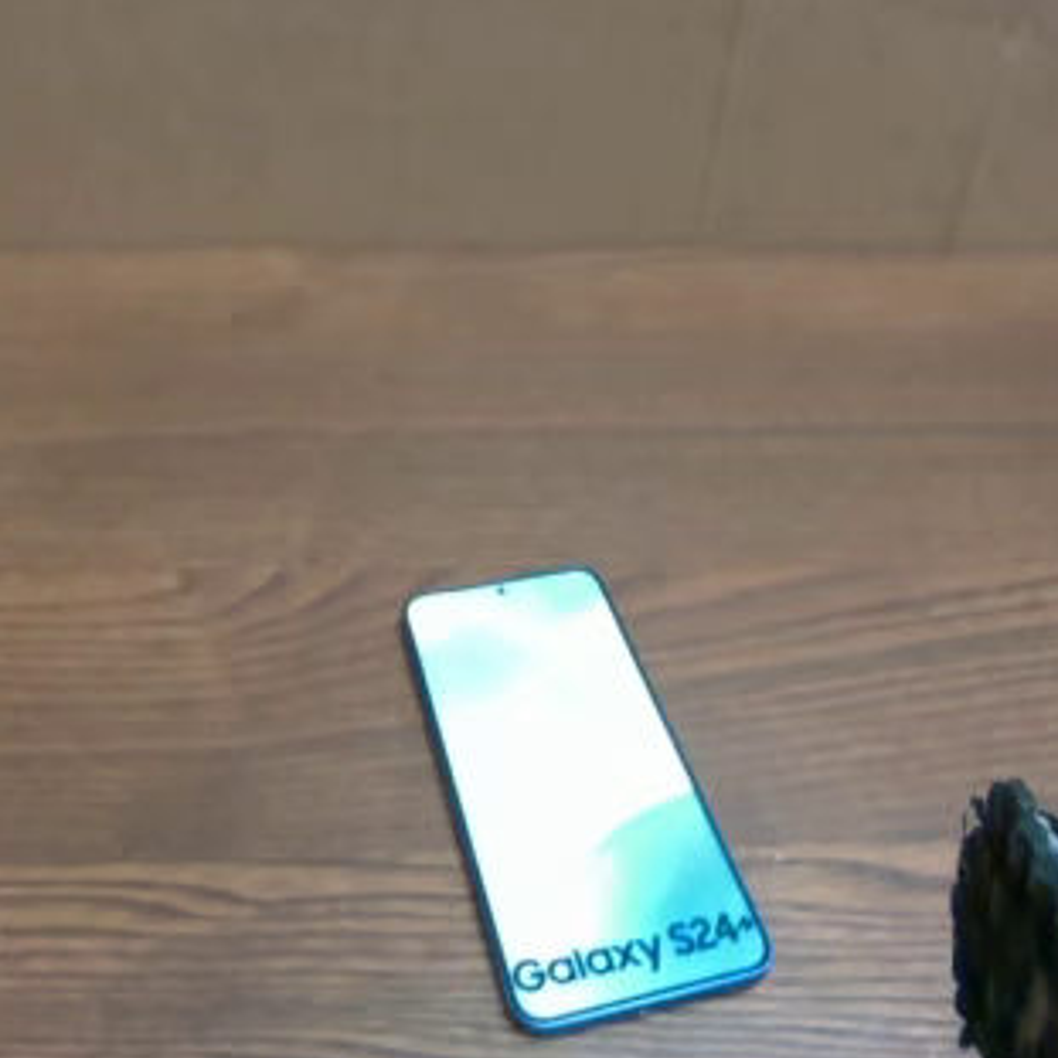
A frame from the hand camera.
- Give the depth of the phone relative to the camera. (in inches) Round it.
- about 13 in
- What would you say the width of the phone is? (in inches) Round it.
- about 3 in
